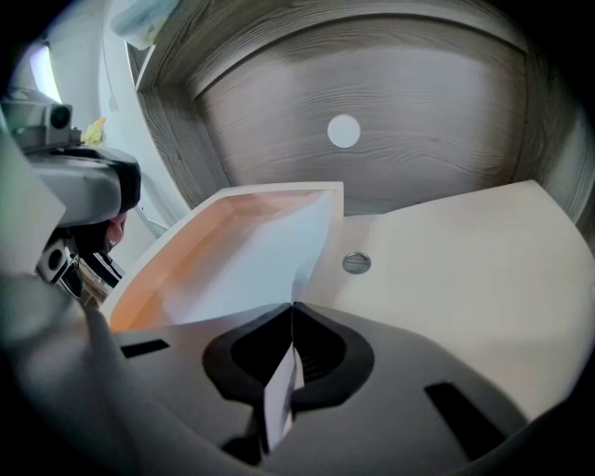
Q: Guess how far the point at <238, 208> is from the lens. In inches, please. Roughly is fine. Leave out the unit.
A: 9
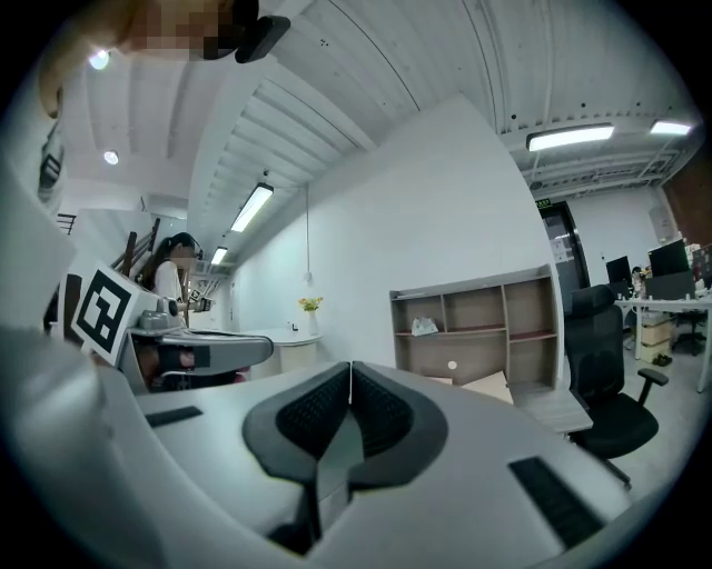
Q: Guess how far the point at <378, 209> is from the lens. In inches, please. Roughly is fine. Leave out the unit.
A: 50
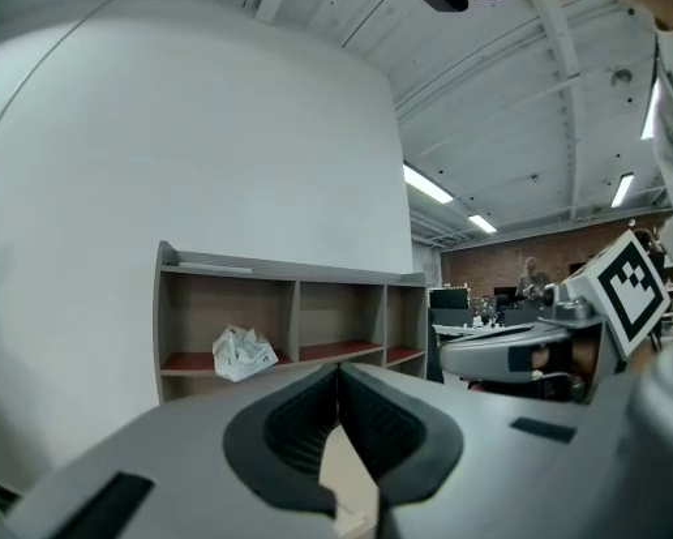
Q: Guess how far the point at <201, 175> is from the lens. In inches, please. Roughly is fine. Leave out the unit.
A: 19
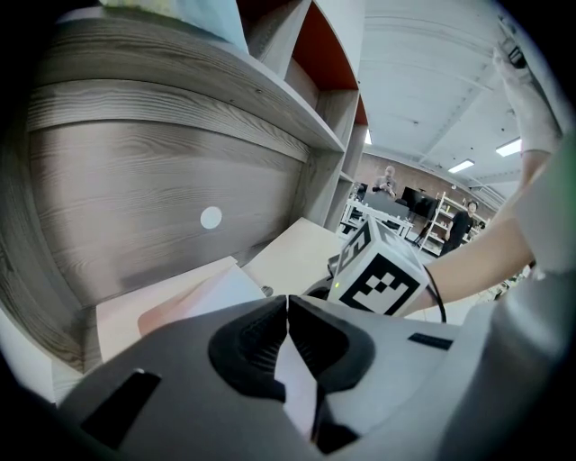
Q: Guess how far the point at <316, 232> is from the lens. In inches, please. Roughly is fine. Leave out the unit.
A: 16
